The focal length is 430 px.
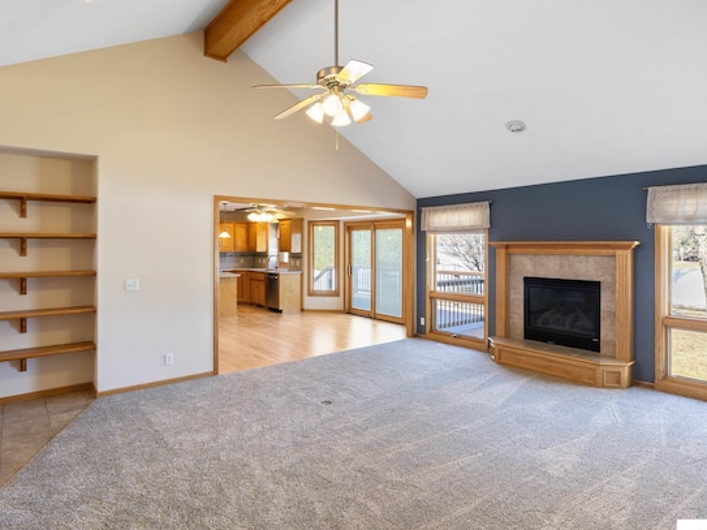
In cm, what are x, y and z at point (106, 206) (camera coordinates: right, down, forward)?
(-241, -57, 400)

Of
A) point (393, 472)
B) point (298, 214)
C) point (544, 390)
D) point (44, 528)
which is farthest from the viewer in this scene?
point (298, 214)

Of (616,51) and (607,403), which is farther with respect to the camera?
(607,403)

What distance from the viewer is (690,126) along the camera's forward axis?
3.95 meters

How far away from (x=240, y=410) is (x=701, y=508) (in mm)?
3291

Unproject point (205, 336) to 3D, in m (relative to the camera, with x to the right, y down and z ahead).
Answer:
(-1.70, 0.82, 4.78)

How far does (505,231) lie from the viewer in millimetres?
5986

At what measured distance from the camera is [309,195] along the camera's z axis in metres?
5.57

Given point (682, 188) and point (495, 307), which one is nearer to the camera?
point (682, 188)

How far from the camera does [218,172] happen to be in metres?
4.75

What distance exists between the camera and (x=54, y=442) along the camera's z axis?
10.4ft

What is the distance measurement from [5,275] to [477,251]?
19.0 ft

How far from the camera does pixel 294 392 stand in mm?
4365

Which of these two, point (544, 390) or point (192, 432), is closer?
point (192, 432)

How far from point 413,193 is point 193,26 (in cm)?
394

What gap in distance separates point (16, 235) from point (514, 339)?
5691mm

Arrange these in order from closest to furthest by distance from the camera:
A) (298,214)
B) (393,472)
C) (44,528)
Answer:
(44,528) < (393,472) < (298,214)

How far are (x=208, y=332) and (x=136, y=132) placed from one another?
227 cm

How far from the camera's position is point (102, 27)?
349cm

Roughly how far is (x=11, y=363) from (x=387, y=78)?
4.71 metres

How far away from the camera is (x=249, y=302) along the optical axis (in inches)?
419

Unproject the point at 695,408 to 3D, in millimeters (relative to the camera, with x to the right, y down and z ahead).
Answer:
(3197, 1340, 4185)

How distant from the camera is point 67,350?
3928mm
